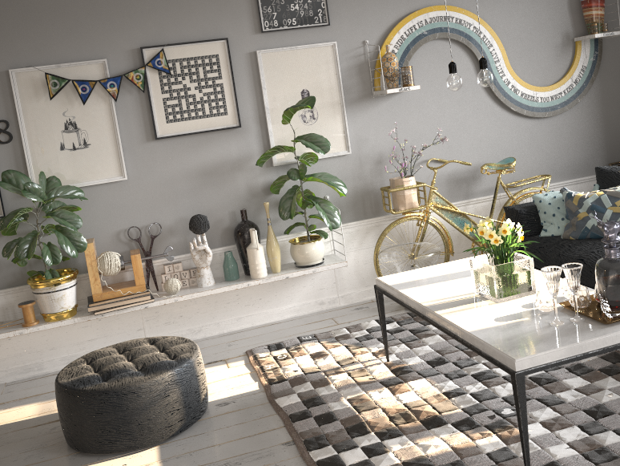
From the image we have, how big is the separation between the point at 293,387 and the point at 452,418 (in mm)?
958

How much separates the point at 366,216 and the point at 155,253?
152 centimetres

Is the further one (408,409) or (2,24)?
(2,24)

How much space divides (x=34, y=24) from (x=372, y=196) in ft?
8.32

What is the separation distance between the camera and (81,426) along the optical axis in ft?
11.3

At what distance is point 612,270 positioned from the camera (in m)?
2.73

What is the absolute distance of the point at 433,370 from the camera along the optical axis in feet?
12.4

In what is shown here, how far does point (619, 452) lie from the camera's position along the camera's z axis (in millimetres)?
2766

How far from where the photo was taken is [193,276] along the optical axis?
4.83m

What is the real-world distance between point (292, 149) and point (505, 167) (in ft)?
5.24

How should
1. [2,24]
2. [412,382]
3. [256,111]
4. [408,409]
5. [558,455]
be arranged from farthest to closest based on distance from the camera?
[256,111]
[2,24]
[412,382]
[408,409]
[558,455]

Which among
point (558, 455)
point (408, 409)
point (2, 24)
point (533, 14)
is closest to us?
point (558, 455)

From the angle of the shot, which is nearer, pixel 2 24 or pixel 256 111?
pixel 2 24

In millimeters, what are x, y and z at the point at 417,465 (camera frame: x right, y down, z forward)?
(433, 926, 2895)

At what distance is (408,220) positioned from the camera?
507 cm

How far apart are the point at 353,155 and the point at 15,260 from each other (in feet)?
7.64

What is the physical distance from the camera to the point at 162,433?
3465 millimetres

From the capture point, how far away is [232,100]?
480 cm

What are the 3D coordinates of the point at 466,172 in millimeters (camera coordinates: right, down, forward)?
(1200, -465, 5364)

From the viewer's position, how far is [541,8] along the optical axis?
210 inches

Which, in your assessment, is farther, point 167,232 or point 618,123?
point 618,123

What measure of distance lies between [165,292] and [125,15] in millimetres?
1826

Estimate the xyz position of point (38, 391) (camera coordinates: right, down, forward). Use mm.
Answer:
(-1639, 950, 4454)
